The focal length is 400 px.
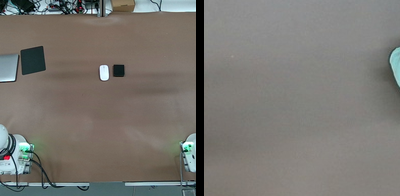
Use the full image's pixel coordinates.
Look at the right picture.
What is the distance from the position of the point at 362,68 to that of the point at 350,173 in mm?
179

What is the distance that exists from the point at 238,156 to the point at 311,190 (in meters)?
0.140

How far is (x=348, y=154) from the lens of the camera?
0.664 metres

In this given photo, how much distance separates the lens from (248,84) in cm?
61.7

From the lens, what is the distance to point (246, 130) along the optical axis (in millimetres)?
635

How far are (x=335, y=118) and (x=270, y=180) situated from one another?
0.150 metres

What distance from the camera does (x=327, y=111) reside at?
2.106 ft

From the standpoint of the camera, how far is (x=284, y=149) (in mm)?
650

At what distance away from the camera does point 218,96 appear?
617 millimetres

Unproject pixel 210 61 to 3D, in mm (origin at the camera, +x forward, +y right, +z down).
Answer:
(602, -141, -55)

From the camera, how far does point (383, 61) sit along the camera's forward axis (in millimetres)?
630

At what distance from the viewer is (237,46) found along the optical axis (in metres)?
0.601

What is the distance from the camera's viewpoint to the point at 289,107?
24.92 inches

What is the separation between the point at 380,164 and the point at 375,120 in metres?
0.079

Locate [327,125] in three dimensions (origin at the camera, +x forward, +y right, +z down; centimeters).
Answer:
(64.7, 3.9, 4.5)

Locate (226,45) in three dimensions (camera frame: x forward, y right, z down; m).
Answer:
(0.599, -0.115, -0.079)
